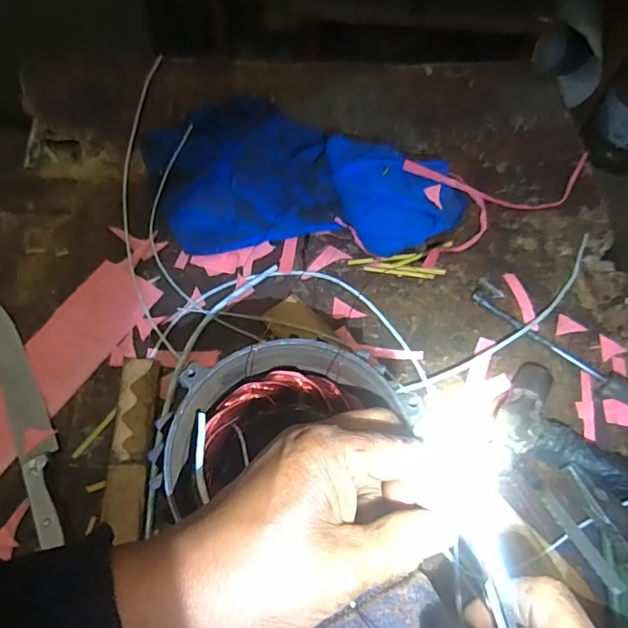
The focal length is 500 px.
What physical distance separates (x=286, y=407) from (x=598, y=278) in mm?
399

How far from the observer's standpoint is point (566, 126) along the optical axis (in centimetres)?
64.8

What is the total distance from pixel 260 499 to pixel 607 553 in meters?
0.336

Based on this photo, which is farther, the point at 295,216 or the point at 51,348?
the point at 295,216

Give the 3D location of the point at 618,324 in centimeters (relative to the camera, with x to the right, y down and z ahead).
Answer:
(31.0, 1.2, 51.5)

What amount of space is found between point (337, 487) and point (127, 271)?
38.1 centimetres

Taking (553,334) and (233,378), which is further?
(553,334)

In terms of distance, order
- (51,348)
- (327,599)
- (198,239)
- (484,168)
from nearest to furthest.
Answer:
1. (327,599)
2. (51,348)
3. (198,239)
4. (484,168)

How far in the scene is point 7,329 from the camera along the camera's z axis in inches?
18.39

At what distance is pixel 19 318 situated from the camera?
0.474m

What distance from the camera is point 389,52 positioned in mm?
1270

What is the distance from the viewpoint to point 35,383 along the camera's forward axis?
445mm

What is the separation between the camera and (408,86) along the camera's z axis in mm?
674

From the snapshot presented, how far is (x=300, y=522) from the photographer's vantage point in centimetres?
19.8

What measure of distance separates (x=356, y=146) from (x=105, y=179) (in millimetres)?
281

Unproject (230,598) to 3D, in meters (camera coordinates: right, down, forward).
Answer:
(-0.032, 0.107, 0.185)

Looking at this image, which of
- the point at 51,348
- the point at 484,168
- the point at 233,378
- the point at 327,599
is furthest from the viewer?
the point at 484,168

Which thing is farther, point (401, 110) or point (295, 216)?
point (401, 110)

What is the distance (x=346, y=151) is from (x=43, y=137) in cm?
37.9

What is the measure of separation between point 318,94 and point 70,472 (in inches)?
20.20

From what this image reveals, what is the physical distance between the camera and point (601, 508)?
0.390 meters

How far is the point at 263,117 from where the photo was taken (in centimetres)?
61.1

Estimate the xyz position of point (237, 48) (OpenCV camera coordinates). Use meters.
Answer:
(-0.211, -0.724, 1.395)
